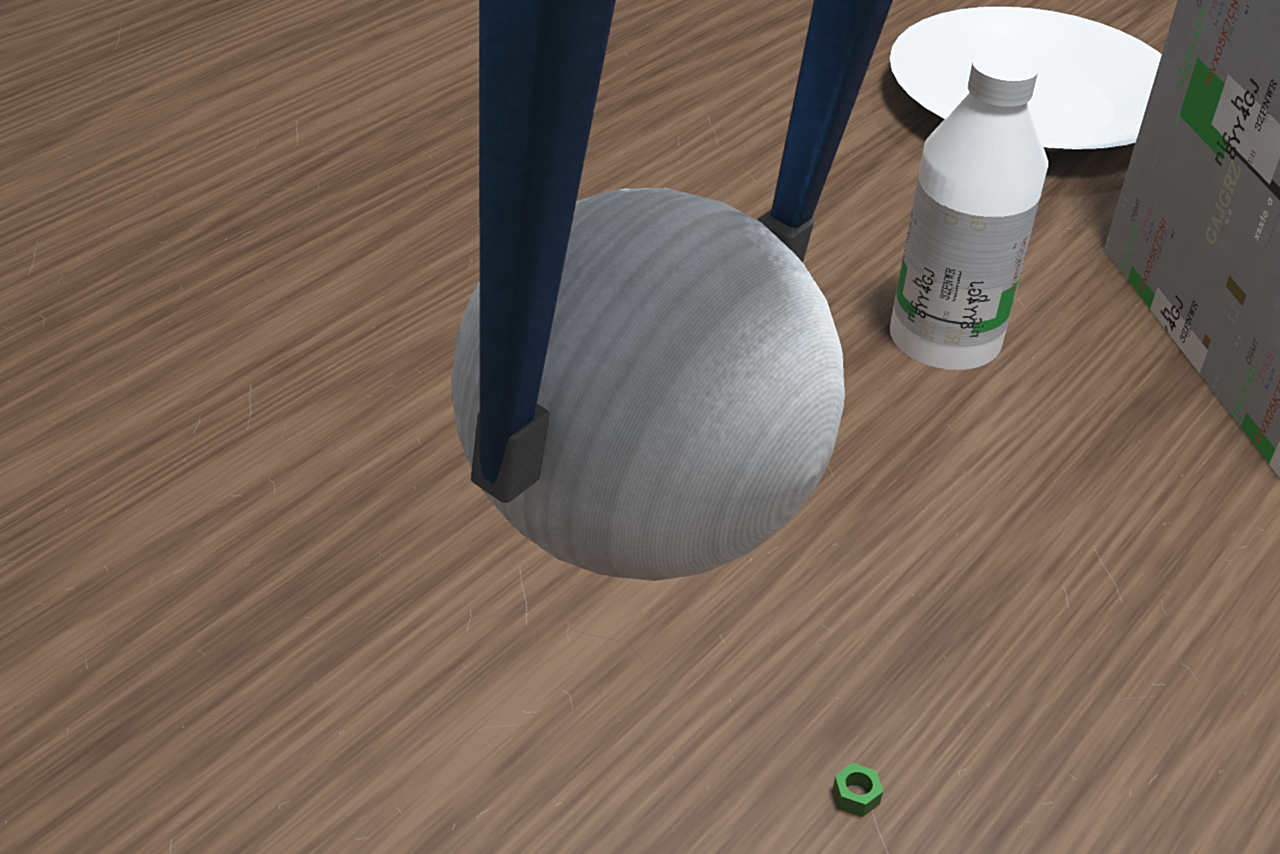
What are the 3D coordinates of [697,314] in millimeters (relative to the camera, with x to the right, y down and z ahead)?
(9, -17, 223)

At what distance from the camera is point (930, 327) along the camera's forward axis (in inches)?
29.24

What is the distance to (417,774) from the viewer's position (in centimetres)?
55.8

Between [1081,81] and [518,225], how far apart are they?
2.891 ft

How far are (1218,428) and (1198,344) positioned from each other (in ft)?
0.170

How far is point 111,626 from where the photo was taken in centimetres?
60.6

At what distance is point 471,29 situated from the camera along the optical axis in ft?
3.333

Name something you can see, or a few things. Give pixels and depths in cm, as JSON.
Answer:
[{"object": "plate", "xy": [1069, 55], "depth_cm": 100.1}, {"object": "ball", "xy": [672, 389], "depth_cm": 22.1}]

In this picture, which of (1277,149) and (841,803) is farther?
(1277,149)

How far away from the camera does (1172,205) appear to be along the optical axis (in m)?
0.767

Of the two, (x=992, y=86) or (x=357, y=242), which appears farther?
(x=357, y=242)

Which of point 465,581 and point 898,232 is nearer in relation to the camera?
point 465,581

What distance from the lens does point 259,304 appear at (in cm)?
77.3

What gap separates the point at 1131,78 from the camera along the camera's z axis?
0.973 m

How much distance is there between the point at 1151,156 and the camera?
30.78 inches

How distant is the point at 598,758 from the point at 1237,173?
0.416 m

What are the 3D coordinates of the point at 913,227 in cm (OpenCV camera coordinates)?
(13.4, -9.8, 72.7)

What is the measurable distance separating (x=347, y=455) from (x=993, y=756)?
318 millimetres
